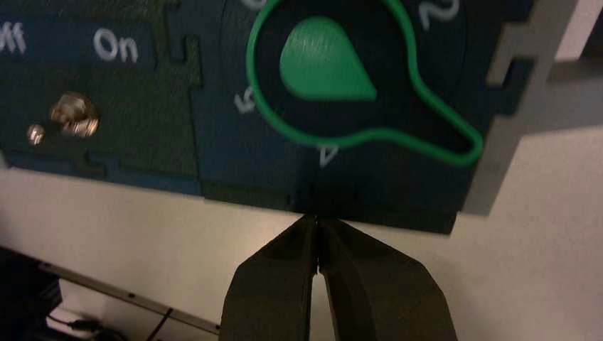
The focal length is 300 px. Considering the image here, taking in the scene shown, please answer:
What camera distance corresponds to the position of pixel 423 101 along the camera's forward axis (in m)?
0.09

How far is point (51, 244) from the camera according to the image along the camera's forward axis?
0.30 m

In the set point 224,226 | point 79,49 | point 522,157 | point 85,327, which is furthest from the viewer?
point 85,327

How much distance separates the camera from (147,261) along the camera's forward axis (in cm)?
28.3

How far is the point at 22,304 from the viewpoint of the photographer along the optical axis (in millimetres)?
384

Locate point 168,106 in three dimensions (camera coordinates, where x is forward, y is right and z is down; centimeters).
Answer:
(10.9, -4.8, -2.2)

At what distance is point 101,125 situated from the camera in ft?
0.39

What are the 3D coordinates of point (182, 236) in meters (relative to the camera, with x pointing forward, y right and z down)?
(0.261, -0.102, 0.059)

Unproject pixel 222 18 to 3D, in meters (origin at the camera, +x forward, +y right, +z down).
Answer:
(0.092, -0.024, -0.046)

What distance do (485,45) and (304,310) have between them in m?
0.09

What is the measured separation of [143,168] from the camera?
125mm

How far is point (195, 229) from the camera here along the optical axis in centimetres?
25.4

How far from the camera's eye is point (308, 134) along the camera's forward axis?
10.4cm

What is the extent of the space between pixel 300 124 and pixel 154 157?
0.06 meters

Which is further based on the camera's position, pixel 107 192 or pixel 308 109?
pixel 107 192

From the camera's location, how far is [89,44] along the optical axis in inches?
4.10

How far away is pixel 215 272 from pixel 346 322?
198 millimetres

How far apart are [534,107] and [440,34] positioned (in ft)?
0.12

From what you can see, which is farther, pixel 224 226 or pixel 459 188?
pixel 224 226

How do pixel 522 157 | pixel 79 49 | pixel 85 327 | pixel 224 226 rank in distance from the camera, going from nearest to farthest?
1. pixel 79 49
2. pixel 522 157
3. pixel 224 226
4. pixel 85 327

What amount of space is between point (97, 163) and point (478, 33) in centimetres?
14.7

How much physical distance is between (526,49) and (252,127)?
8.5 cm
